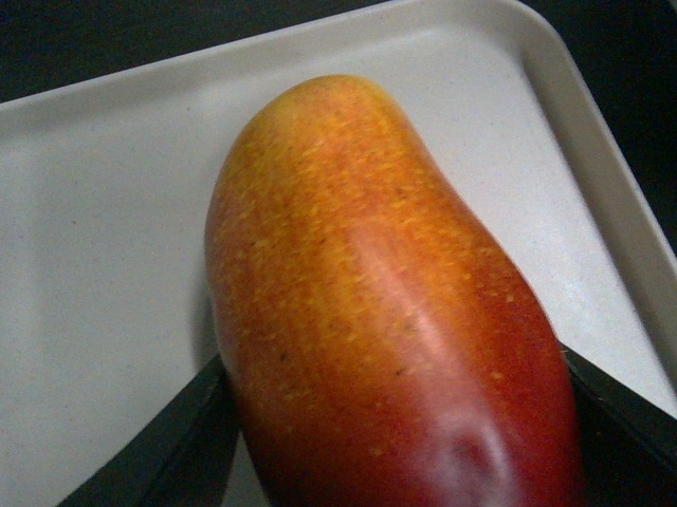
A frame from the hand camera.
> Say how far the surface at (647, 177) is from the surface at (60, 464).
about 7.4 inches
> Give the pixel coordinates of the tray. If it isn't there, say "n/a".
(107, 265)
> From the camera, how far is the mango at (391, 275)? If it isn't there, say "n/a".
about 2.6 inches
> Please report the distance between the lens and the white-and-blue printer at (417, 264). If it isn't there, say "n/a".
n/a
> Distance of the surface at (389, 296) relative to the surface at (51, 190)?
about 5.0 inches
